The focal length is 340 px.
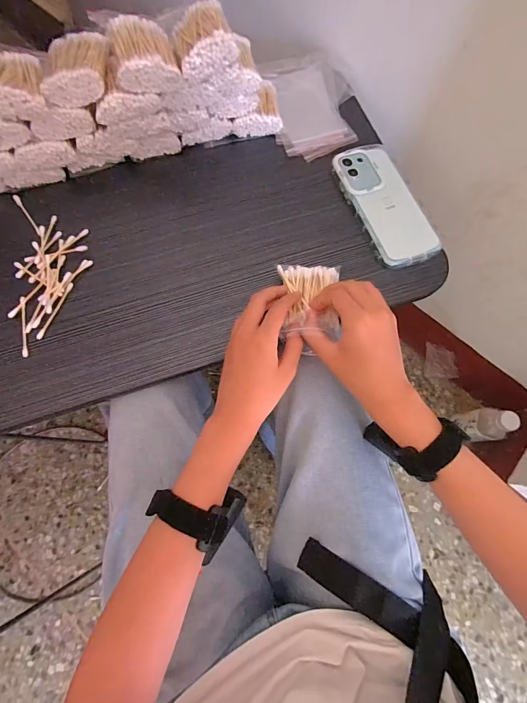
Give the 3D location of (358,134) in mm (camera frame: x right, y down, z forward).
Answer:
(127, -289, 450)

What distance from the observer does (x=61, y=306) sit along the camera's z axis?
369mm

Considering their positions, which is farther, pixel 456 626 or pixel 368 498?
pixel 456 626

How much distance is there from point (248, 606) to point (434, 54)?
0.67 metres

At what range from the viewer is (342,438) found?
360 millimetres

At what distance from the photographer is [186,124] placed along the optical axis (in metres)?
0.40

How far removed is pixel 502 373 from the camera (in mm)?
716

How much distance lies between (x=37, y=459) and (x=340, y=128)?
0.91m

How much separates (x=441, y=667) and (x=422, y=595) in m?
0.06

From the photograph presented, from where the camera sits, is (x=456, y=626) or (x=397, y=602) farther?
(x=456, y=626)

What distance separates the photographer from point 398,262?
0.39 meters

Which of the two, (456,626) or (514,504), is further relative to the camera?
(456,626)

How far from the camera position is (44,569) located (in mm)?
723

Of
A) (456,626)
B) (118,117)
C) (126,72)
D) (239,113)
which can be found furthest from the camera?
(456,626)

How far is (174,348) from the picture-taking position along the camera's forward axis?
0.37 metres

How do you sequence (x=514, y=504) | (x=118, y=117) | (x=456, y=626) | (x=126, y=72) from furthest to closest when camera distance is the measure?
1. (x=456, y=626)
2. (x=118, y=117)
3. (x=126, y=72)
4. (x=514, y=504)

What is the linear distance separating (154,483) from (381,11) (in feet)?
2.04

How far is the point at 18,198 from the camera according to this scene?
1.351ft

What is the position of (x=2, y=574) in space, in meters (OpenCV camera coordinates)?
(-0.553, 0.473, 0.715)

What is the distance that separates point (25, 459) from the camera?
2.606 ft

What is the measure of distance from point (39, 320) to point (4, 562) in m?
0.68

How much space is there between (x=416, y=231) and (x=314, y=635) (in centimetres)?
44.2

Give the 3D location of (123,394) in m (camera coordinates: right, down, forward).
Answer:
(-0.147, 0.045, 0.355)
